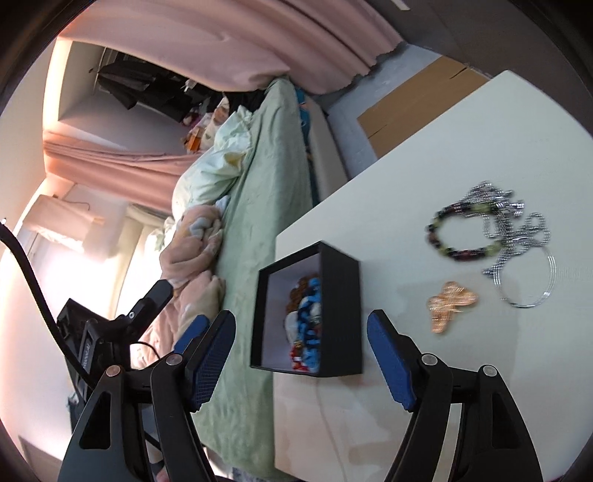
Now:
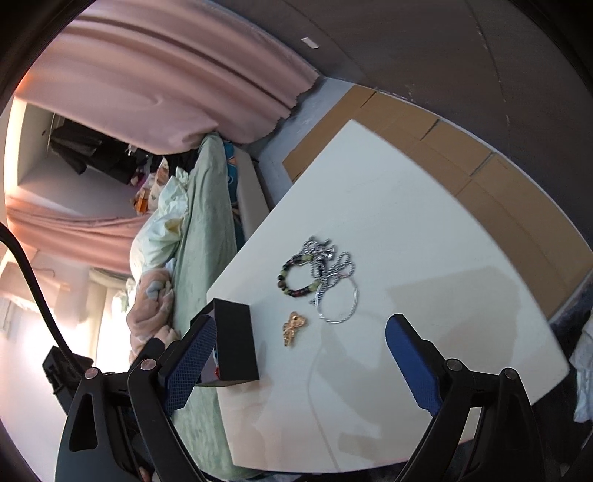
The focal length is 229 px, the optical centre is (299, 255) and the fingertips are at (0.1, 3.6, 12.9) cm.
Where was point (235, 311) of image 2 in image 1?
[342, 265]
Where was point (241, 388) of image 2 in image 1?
[323, 380]
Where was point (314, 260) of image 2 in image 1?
[496, 213]
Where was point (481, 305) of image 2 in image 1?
out of view
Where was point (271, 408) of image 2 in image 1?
[374, 414]
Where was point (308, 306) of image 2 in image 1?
[478, 277]
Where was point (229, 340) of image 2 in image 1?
[335, 308]
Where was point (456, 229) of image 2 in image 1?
out of view
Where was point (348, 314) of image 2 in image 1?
[541, 298]
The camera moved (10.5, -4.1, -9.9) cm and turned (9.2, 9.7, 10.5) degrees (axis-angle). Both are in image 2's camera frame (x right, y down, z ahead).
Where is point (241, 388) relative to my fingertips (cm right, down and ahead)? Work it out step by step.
In image 1: (323, 380)
Lens distortion: too large to triangulate
Depth by eye ≈ 29.5 cm
Right of the camera ≈ -8.9 cm
Down from the camera ≈ 20.2 cm
From the fingertips = (right, down, depth) − fingertips = (-8.9, 20.2, 29.5) − (0.1, 3.6, 12.9) = (-9.0, 16.6, 16.6) cm
Would the fingertips close on that exact spot? no
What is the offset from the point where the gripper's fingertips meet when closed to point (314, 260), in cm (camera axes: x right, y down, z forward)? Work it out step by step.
In image 1: (496, 213)
Lens distortion: too large to triangulate
Depth by eye ≈ 25.4 cm
Right of the camera = (x − centre x) × depth ÷ focal length = (314 − 299) × 25.4 ÷ 229 = 1.7 cm
Down from the camera = (y − centre y) × depth ÷ focal length = (260 − 255) × 25.4 ÷ 229 = 0.6 cm
From the fingertips = (right, down, depth) − fingertips = (1.7, 0.6, 25.4) − (0.1, 3.6, 12.9) = (1.6, -3.0, 12.5) cm
Would the fingertips close on that exact spot? no
